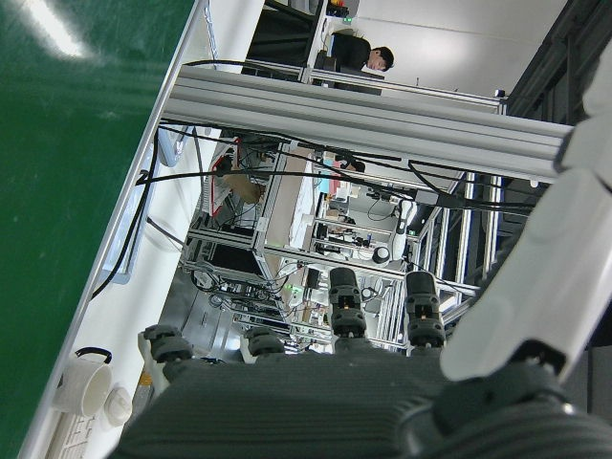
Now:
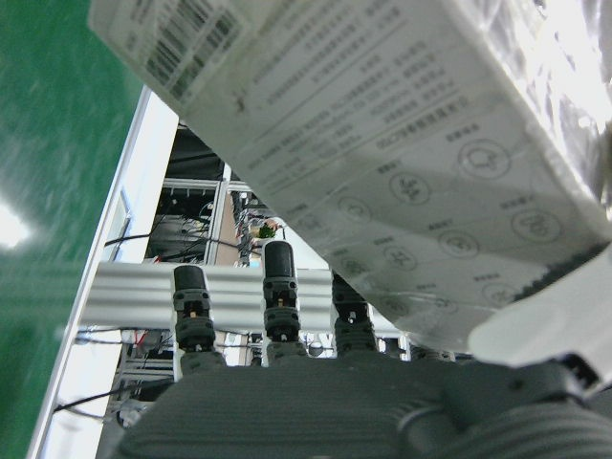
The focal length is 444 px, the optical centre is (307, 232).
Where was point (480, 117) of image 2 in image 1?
out of view
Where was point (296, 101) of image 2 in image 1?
out of view
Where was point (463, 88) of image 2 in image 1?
out of view
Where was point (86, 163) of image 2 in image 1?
out of view
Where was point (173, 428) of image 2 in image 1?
on the gripper
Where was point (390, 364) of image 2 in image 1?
on the gripper
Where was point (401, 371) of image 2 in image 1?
on the gripper
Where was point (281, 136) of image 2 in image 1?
out of view
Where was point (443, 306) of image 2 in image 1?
out of view
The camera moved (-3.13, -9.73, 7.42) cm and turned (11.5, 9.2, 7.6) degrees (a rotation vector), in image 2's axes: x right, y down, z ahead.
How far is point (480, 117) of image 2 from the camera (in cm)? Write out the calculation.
Same point in image 1: out of view, so can't triangulate
Depth ≈ 8.7 cm
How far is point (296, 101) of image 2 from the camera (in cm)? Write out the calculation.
Same point in image 1: out of view, so can't triangulate
Depth ≈ 10.4 cm
